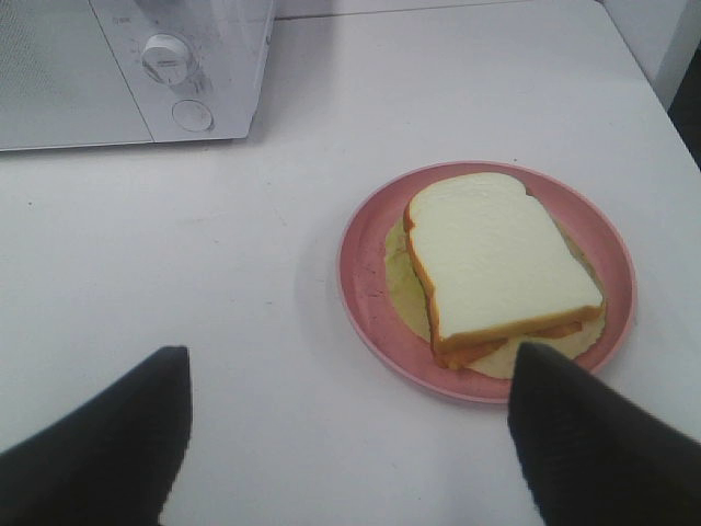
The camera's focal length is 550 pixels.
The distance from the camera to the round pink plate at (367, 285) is 0.419 m.
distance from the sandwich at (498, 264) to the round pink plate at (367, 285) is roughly 0.102 m
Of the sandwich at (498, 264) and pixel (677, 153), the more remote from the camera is pixel (677, 153).
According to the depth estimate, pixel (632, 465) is 0.076 m from the camera.
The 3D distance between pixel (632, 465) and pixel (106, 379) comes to 0.389 m.
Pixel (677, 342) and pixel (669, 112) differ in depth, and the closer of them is pixel (677, 342).
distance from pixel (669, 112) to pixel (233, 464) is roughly 0.551 m
